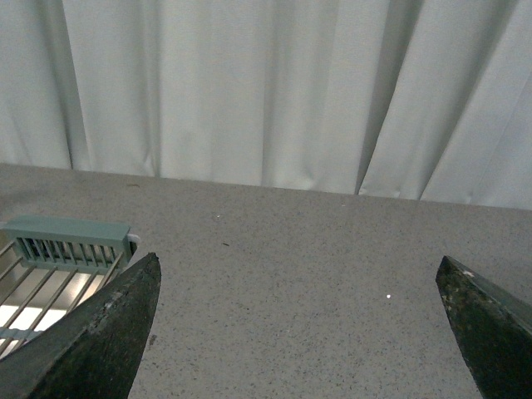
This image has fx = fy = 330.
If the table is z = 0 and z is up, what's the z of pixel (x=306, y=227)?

0 millimetres

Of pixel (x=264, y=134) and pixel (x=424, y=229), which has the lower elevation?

Pixel (x=424, y=229)

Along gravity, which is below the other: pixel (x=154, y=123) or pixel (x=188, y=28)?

Pixel (x=154, y=123)

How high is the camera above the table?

344 millimetres

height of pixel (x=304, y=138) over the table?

108 millimetres

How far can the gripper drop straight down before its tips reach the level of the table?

271 millimetres

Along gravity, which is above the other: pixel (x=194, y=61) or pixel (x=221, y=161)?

Pixel (x=194, y=61)

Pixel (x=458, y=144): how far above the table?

128 millimetres

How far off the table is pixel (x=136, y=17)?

284 millimetres

